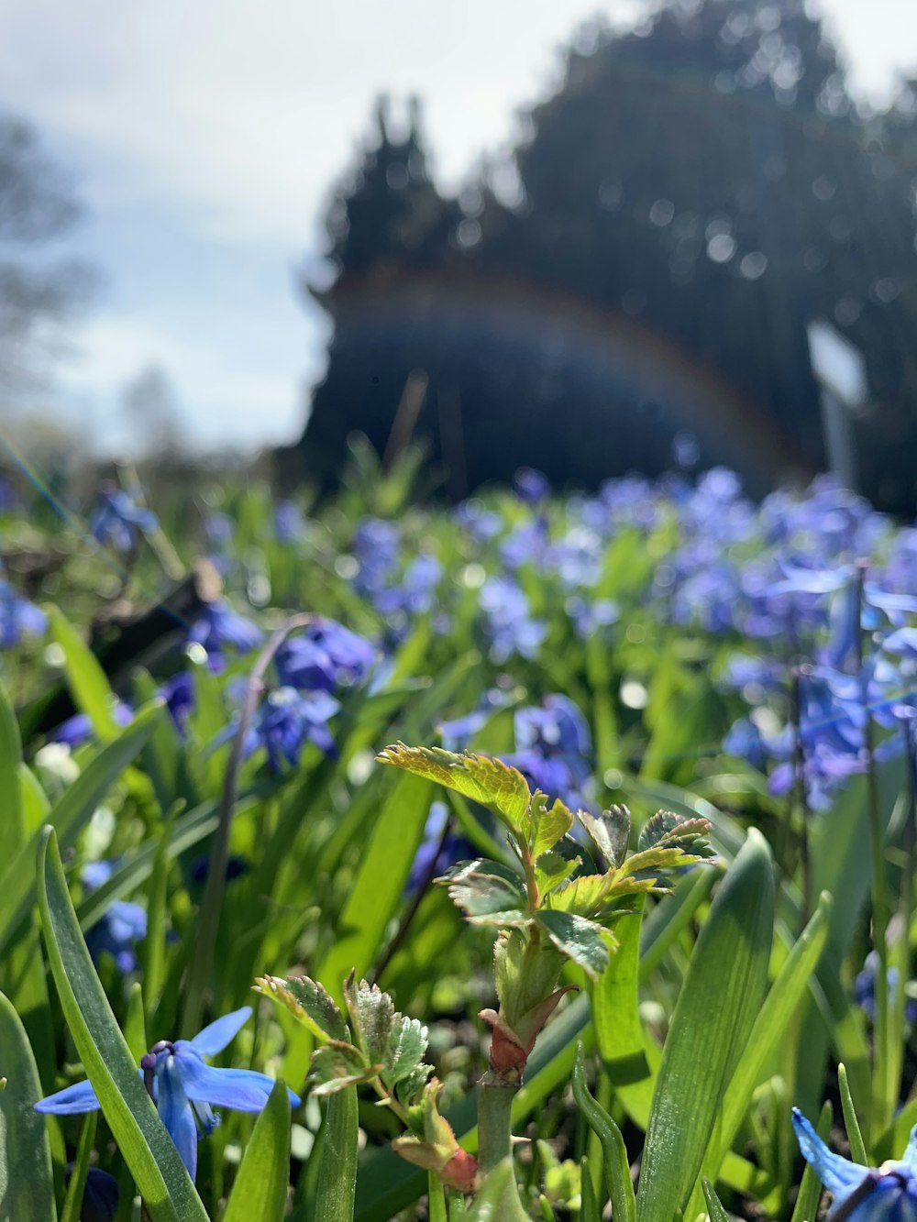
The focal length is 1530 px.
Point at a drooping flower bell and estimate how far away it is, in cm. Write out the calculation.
Position in the image: (185, 1086)
Endpoints: (38, 1111), (297, 1096)
Span in pixels = √((297 - 38)² + (1111 - 1096)²) = 259 px
Physical span ≈ 2.6 cm
Distance from the camera = focal length × physical span / span in pixels = 1530 × 2.6 / 259 = 15.4 cm
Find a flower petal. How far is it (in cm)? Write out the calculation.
Position in the image: (226, 1084)
Endpoints: (182, 1072), (297, 1106)
Span in pixels = √((297 - 182)² + (1106 - 1072)²) = 120 px
Physical span ≈ 1.2 cm
Distance from the camera = focal length × physical span / span in pixels = 1530 × 1.2 / 120 = 15.3 cm
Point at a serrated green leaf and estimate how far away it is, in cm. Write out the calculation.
Position in the image: (469, 778)
Endpoints: (387, 747), (528, 804)
Span in pixels = √((528 - 387)² + (804 - 747)²) = 152 px
Physical span ≈ 1.4 cm
Distance from the camera = focal length × physical span / span in pixels = 1530 × 1.4 / 152 = 14.1 cm
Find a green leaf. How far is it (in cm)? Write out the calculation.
Position in the image: (770, 1029)
Endpoints: (707, 1173), (829, 897)
Span in pixels = √((829 - 707)² + (1173 - 897)²) = 302 px
Physical span ≈ 3.6 cm
Distance from the camera = focal length × physical span / span in pixels = 1530 × 3.6 / 302 = 18.2 cm
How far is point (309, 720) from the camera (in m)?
0.246
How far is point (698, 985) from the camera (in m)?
0.170
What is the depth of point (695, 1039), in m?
0.168
